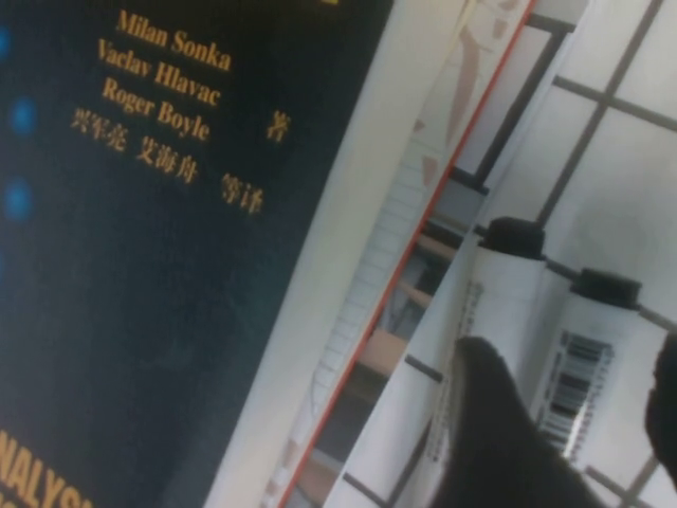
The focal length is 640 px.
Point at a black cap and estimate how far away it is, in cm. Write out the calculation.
Location: (513, 237)
Edges: (487, 231), (542, 243)
Span in pixels = √((542 - 487)² + (243 - 231)²) = 56 px
Physical span ≈ 1.3 cm
Depth = focal length · physical span / span in pixels = 640 · 1.3 / 56 = 14.9 cm
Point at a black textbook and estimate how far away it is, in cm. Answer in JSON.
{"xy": [172, 131], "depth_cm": 13.2}
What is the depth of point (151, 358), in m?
0.137
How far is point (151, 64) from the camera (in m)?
0.134
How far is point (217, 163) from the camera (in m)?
0.127
